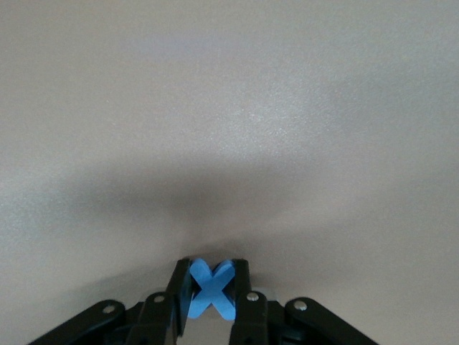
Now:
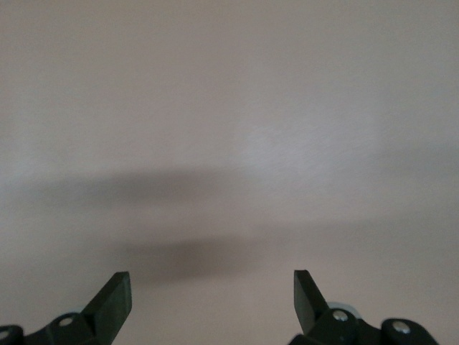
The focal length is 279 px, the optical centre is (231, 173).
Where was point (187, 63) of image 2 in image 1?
out of view
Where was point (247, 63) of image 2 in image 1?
out of view
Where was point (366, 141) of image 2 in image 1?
[51, 29]
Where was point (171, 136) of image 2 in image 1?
out of view
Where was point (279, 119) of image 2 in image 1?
out of view
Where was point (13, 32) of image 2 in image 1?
out of view
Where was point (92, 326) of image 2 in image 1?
on the gripper
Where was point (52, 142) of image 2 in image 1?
out of view
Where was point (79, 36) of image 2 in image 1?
out of view
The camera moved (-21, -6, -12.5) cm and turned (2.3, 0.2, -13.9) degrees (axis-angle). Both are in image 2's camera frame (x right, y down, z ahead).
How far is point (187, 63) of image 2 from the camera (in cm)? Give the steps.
In image 1: out of view, so can't triangulate
Estimated depth ≈ 26.8 cm
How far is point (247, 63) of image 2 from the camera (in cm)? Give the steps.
In image 1: out of view, so can't triangulate
Estimated depth ≈ 26.9 cm
